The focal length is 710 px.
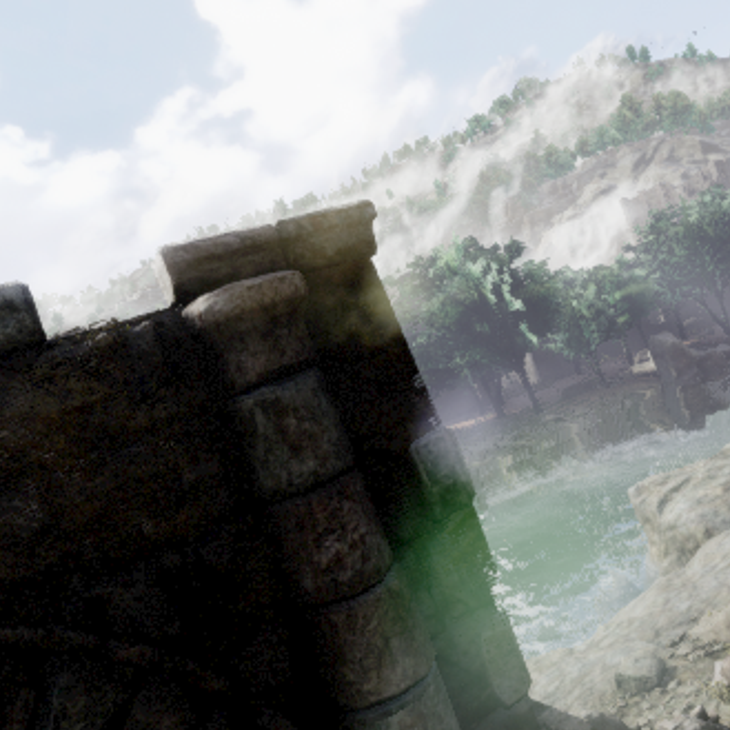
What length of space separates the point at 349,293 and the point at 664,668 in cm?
893

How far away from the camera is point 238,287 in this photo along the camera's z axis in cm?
391

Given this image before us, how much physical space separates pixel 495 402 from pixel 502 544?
20.9m

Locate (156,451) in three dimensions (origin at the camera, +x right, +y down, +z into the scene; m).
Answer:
(-1.11, 0.46, 3.96)

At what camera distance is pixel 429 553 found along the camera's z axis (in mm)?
4580

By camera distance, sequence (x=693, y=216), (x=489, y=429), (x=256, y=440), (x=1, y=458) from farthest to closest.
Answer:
(x=693, y=216) > (x=489, y=429) > (x=256, y=440) > (x=1, y=458)

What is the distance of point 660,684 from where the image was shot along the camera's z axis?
10.0 m

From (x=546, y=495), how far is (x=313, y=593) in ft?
98.5

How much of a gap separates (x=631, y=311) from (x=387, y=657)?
5287 cm

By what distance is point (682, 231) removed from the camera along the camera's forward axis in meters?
53.9

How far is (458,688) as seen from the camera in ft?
14.9

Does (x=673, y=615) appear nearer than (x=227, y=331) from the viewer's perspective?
No

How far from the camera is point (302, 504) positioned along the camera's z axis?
13.2 ft

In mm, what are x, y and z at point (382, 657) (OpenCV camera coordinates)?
(116, 1627, 3984)

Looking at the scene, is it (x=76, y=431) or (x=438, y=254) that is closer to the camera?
(x=76, y=431)

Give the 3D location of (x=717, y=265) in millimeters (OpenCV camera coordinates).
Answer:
(27696, -7811, 53097)

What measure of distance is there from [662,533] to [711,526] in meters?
1.68

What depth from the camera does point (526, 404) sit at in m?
51.7

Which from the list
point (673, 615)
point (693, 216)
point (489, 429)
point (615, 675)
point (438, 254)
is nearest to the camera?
point (615, 675)

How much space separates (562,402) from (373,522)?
45975 mm

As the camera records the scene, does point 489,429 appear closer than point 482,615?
No

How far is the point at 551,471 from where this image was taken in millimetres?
35169

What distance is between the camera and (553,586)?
73.4ft
